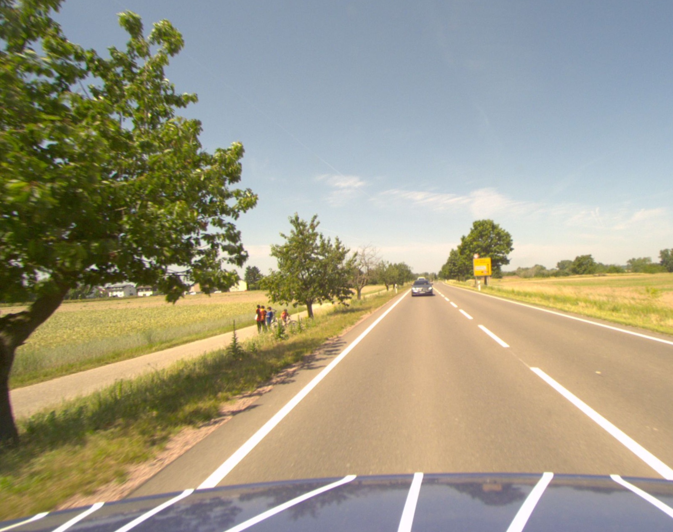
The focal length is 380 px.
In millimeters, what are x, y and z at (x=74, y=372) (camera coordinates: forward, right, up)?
(14732, -8319, -3564)

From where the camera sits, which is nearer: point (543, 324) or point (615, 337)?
point (615, 337)

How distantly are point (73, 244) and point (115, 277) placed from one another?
639 mm

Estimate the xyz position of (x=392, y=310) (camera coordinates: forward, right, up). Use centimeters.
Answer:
(1949, 302, -232)

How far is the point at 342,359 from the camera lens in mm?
8264

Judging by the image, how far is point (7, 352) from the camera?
6.31 metres

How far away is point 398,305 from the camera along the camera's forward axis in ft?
75.7

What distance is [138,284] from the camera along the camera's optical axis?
6.82 meters

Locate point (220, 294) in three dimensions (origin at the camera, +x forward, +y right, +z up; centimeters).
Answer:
(629, -165, -44)

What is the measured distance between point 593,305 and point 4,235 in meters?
19.9

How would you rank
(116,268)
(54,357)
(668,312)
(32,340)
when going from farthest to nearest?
(54,357) → (668,312) → (32,340) → (116,268)

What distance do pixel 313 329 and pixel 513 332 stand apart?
778cm

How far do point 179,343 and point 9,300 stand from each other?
16.1 meters

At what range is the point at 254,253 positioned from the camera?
9315 mm

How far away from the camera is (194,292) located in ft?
19.5

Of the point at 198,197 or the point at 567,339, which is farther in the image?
the point at 567,339

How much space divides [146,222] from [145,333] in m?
15.7

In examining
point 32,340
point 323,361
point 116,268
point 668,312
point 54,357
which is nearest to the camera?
point 116,268

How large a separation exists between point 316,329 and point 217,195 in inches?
362

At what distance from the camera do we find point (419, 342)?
9712 mm

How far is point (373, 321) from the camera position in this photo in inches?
594

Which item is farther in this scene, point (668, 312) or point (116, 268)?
point (668, 312)

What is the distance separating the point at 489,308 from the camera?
724 inches
